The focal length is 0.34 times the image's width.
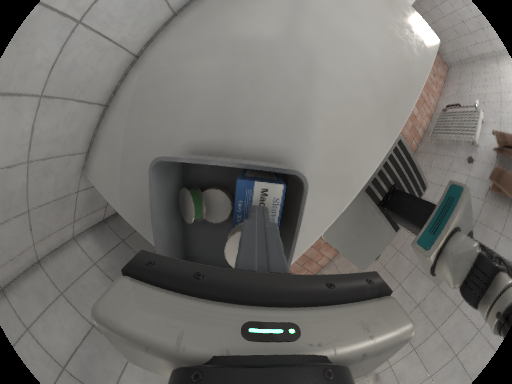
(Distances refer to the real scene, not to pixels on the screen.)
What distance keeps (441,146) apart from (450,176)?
368 millimetres

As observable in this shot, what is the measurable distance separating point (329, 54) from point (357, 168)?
10.34 inches

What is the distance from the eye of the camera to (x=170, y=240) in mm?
301

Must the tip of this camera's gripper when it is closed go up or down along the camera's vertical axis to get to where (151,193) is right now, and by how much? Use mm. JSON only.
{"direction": "up", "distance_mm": 25}

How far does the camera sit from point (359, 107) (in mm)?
300

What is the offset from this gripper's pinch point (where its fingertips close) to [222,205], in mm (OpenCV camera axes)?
(-67, -2, 119)

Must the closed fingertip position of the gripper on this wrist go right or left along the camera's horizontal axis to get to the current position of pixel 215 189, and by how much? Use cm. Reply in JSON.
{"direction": "left", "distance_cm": 7.8}

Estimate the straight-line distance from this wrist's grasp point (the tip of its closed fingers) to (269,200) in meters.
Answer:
0.02

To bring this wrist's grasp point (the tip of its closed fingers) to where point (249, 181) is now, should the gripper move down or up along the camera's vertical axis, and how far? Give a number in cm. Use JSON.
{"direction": "up", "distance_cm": 4.0}

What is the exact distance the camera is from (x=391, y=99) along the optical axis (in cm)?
28.8

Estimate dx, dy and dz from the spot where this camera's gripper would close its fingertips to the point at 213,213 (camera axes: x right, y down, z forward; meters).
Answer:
(-0.086, 0.014, 0.124)

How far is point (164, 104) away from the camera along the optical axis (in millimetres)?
303

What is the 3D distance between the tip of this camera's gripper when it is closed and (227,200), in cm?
13.0

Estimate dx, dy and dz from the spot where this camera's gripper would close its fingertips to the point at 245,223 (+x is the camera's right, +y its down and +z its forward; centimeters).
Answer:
(-1.2, 0.0, -5.8)

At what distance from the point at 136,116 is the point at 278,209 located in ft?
1.22

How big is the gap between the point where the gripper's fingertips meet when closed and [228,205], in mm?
131

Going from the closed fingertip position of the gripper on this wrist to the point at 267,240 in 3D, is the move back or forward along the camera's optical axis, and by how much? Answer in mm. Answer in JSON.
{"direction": "back", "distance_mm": 83}

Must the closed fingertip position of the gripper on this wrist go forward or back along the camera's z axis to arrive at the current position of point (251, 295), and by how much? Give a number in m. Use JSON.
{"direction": "back", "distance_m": 0.148}

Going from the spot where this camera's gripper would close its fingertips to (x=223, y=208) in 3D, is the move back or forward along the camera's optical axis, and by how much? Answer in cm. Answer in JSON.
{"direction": "forward", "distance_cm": 12.1}

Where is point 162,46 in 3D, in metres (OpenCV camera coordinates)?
(-0.220, -0.342, 0.264)
